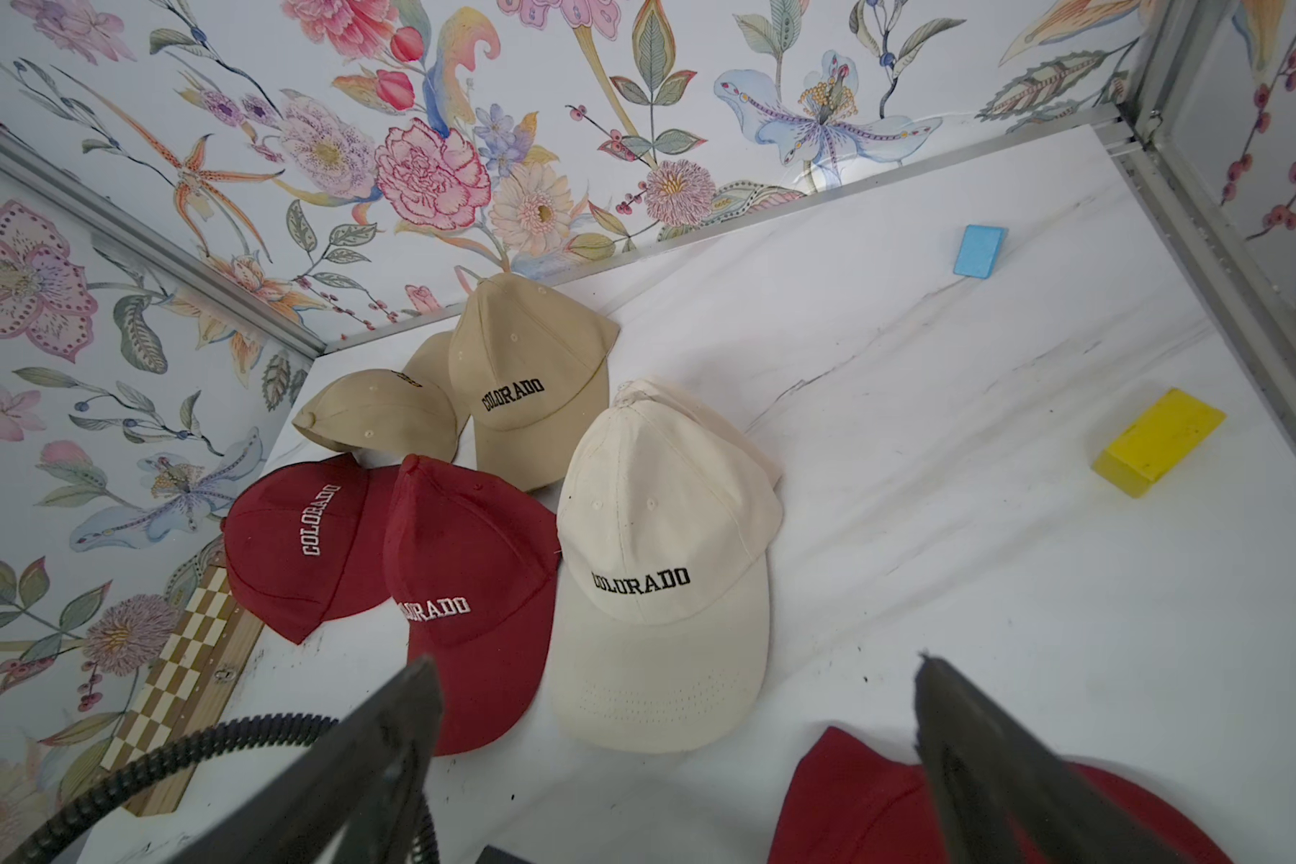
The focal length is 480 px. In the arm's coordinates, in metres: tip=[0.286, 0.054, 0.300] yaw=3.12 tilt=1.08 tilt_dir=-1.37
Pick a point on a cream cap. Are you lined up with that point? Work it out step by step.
Cream cap: at (667, 569)
Going straight down, the gripper lands at: (836, 732)
Error right in the picture: about -0.093 m
Error up in the picture: about 0.088 m
Picture right, in the arm's axes = (cos(yaw), sin(yaw)) = (cos(3.12), sin(3.12)) = (-1.000, 0.022)
Picture up, in the arm's axes = (-sin(yaw), cos(yaw)) = (-0.022, -1.000)
Move = error right * picture right + error up * picture up = -0.093 * (-1.000, 0.022) + 0.088 * (-0.022, -1.000) = (0.091, -0.090) m
Goal = tip + move = (0.286, 0.054) + (0.091, -0.090) = (0.377, -0.036) m
Distance to move = sqrt(0.091^2 + (-0.090)^2) = 0.128 m
Lined up (within 0.02 m)? 0.128 >= 0.02, so no
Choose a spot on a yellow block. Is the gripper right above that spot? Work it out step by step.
Yellow block: at (1161, 441)
Going straight down, the gripper lands at: (836, 732)
Error right in the picture: about 0.220 m
Error up in the picture: about 0.142 m
Picture right, in the arm's axes = (cos(yaw), sin(yaw)) = (cos(3.12), sin(3.12)) = (-1.000, 0.022)
Picture up, in the arm's axes = (-sin(yaw), cos(yaw)) = (-0.022, -1.000)
Move = error right * picture right + error up * picture up = 0.220 * (-1.000, 0.022) + 0.142 * (-0.022, -1.000) = (-0.223, -0.137) m
Goal = tip + move = (0.286, 0.054) + (-0.223, -0.137) = (0.063, -0.083) m
Distance to move = sqrt((-0.223)^2 + (-0.137)^2) = 0.262 m
Lined up (within 0.02 m)? 0.262 >= 0.02, so no
